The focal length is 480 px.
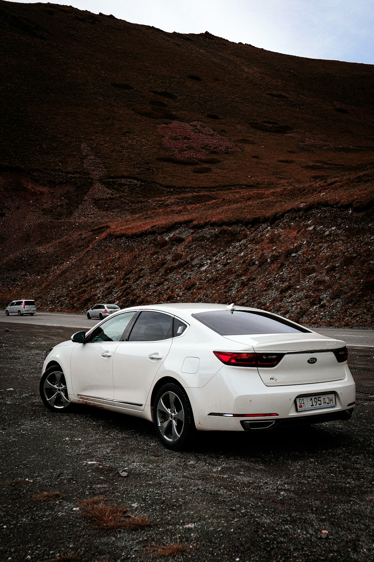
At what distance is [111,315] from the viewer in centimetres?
609

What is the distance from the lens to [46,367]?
6.80m

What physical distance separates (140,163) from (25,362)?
2236 inches

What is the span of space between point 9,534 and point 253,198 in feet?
130

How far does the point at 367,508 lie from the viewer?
3420 millimetres

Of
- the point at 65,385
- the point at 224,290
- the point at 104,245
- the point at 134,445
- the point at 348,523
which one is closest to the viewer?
the point at 348,523

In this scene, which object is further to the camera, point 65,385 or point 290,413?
point 65,385

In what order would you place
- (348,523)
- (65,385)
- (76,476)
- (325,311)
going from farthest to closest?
(325,311), (65,385), (76,476), (348,523)

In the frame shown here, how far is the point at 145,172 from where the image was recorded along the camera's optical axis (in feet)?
207

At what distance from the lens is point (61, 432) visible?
552 cm

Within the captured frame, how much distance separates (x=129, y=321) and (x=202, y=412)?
175 cm

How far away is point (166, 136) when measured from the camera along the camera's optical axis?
2827 inches

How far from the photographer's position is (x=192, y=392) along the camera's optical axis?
4.55 m

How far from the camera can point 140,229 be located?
40812mm

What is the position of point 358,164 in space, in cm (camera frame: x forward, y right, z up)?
(6212, 2192, 1492)

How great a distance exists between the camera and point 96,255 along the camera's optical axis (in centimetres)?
4212

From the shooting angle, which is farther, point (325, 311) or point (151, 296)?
point (151, 296)

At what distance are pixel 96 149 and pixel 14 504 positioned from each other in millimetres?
66049

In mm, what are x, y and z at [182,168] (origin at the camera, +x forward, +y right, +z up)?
(64375, -571, 14869)

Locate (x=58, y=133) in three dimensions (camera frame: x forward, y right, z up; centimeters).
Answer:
(6719, -1780, 2034)

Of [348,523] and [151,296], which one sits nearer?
[348,523]

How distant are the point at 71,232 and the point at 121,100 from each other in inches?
1442

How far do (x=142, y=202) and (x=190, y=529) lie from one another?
183 feet
